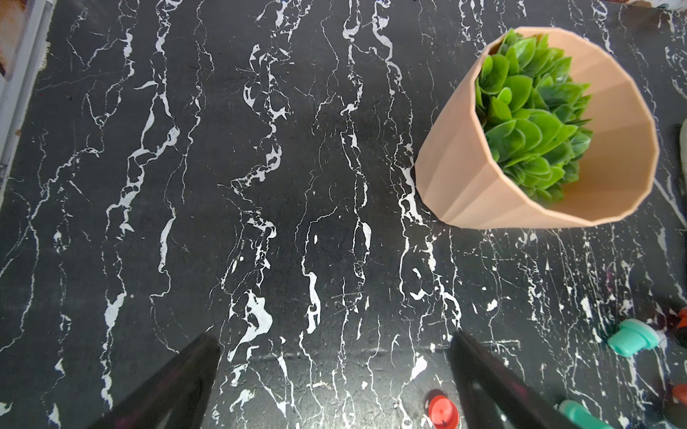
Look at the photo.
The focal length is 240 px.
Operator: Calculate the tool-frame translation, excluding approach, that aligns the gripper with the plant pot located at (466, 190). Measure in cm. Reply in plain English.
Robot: The in-plane displacement from the gripper axis to the plant pot located at (466, 190) amounts to 9.5 cm to the right and 2.1 cm up.
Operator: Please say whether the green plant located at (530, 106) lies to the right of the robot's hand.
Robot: Yep
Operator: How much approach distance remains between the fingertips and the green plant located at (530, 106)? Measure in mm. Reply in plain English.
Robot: For the fingertips to be even with the green plant located at (530, 106), the arm must advance 98 mm.
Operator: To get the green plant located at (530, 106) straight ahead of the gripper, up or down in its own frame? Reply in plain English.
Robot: For pointing at the green plant located at (530, 106), the required vertical shift in the gripper's own frame is up.
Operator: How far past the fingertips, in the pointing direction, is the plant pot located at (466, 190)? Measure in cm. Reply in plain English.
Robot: Projected onto the approach axis, the distance from the fingertips to the plant pot located at (466, 190) comes to 10.0 cm.
